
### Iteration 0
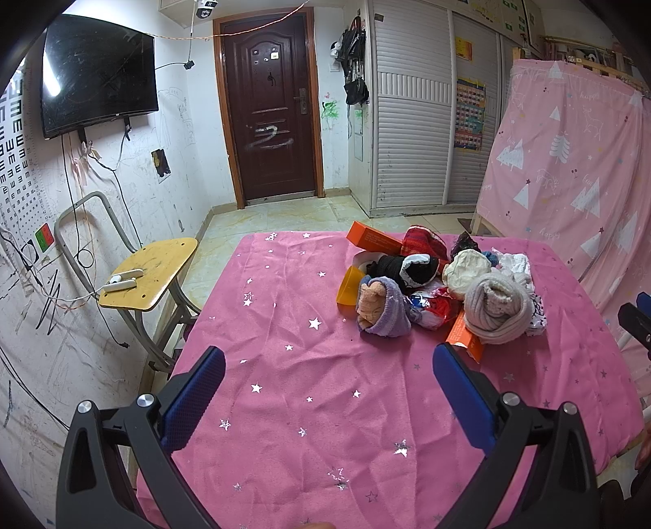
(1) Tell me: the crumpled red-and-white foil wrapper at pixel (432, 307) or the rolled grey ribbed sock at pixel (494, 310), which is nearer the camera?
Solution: the rolled grey ribbed sock

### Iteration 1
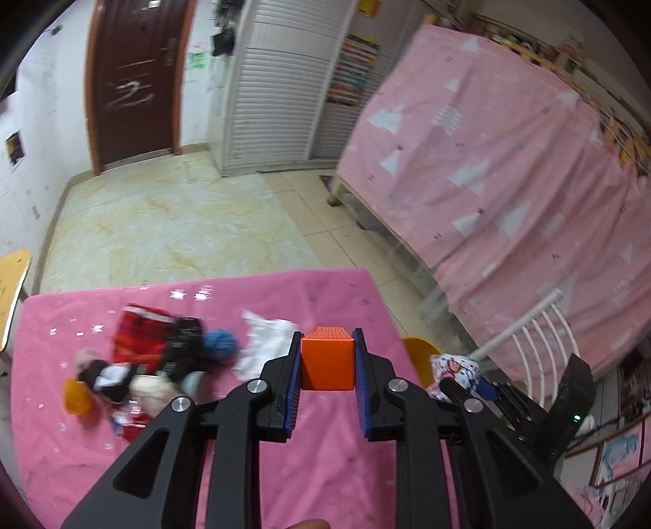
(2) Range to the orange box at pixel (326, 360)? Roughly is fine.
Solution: 4 in
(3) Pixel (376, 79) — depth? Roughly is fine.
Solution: 66 in
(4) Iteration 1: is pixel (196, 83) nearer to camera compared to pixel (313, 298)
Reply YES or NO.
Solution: NO

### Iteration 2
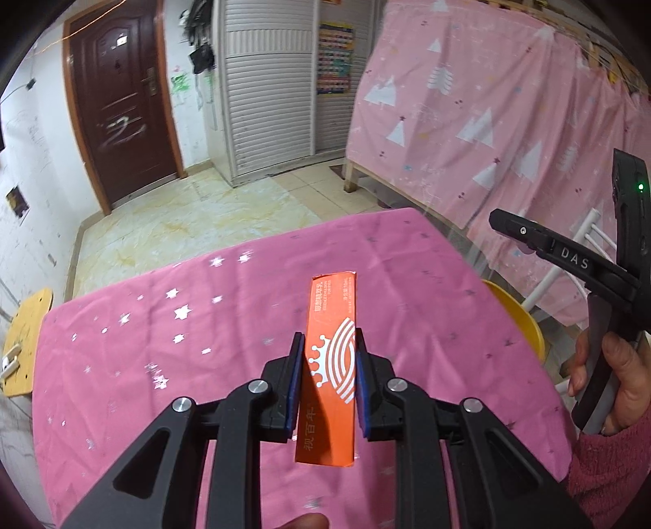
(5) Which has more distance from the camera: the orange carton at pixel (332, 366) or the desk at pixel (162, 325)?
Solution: the desk
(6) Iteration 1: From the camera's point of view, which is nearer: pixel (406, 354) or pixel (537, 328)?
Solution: pixel (406, 354)

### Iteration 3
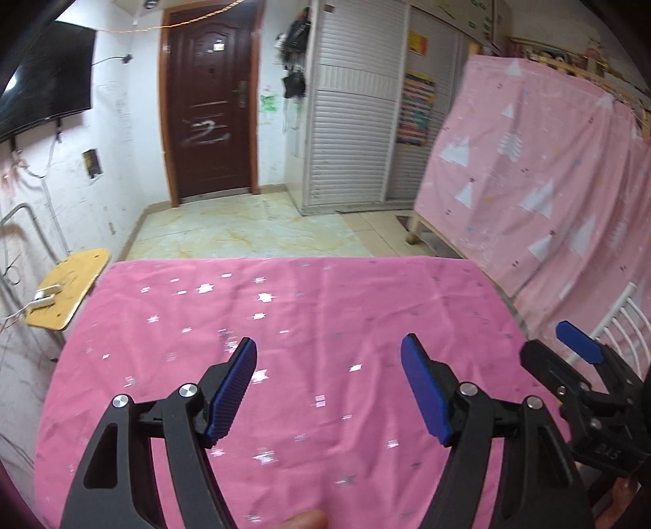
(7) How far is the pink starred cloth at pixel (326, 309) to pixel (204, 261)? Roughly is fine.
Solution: 7 in
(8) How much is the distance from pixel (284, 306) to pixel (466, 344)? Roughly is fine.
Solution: 8 in
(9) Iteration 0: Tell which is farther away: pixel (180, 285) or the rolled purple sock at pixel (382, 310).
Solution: pixel (180, 285)
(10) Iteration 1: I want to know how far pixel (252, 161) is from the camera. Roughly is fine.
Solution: 70 in
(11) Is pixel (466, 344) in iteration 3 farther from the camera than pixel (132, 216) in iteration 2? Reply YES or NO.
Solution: NO
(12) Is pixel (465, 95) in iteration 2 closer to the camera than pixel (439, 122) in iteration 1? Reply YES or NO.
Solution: YES
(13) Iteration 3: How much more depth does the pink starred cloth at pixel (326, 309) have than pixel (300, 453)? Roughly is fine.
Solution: 5 in
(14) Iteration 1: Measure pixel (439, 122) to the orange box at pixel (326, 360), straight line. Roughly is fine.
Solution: 55 in
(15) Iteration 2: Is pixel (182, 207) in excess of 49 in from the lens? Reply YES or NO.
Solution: YES
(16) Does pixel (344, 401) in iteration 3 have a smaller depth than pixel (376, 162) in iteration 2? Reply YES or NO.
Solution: YES
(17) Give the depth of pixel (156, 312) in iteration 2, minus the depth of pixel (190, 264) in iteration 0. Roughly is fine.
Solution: -58 in
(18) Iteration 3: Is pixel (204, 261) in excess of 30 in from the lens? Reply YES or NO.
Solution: NO
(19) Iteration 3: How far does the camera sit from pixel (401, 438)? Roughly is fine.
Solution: 6 in
